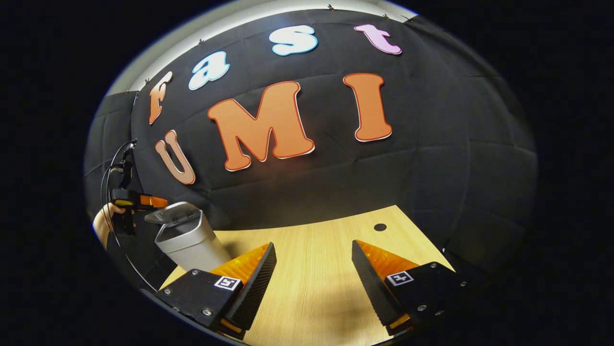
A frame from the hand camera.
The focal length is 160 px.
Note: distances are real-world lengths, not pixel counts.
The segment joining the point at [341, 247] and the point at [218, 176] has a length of 22.7 inches.
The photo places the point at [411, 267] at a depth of 2.9 inches.
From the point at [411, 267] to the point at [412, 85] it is 29.4 inches.
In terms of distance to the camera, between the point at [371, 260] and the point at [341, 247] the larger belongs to the point at [341, 247].
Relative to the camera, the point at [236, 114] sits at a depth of 18.3 inches.
